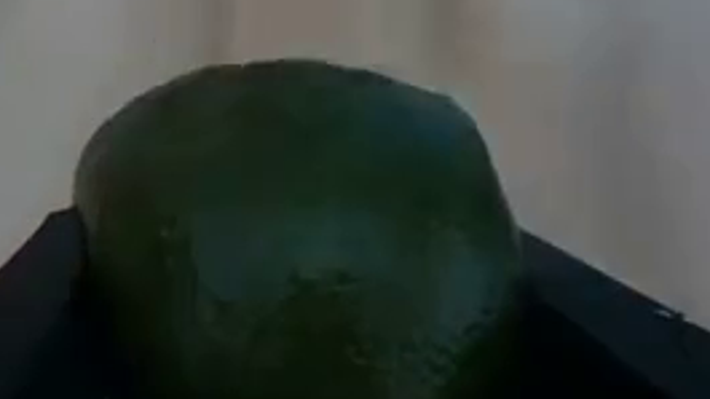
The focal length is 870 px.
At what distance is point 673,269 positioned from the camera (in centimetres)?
27.0

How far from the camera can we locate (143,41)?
0.26m

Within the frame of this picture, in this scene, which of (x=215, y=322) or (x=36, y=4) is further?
(x=36, y=4)

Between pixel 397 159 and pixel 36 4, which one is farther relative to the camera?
pixel 36 4

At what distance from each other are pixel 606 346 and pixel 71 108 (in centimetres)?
19.8

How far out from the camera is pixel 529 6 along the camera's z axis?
31.6 centimetres

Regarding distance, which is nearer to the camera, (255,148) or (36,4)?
(255,148)

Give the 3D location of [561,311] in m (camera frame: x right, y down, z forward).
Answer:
(0.018, 0.010, 0.084)

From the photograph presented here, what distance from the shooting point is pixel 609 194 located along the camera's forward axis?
0.28 m

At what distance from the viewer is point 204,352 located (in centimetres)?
7.9

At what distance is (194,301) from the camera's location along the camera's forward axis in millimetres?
80

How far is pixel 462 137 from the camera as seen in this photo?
94 mm

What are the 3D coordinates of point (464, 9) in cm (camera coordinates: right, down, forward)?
(3.7, -6.6, 30.7)

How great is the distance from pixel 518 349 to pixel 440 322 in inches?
0.46

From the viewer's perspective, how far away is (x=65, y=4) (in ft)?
0.86

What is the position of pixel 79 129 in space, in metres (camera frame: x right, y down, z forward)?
(-0.079, -0.019, 0.240)

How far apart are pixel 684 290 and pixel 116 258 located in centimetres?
21.5

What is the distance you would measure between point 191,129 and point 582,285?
0.04 metres

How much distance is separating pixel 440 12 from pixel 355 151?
0.744ft

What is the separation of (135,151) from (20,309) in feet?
0.07

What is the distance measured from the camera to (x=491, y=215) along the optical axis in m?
0.09
